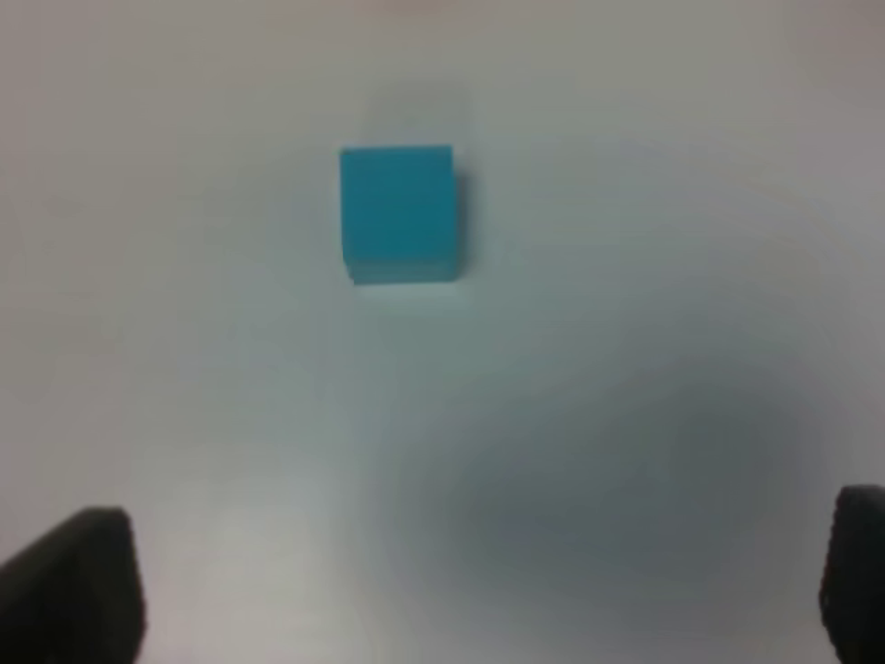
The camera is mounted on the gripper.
To fit around the blue cube, the fingers should spread 0.04 meters.
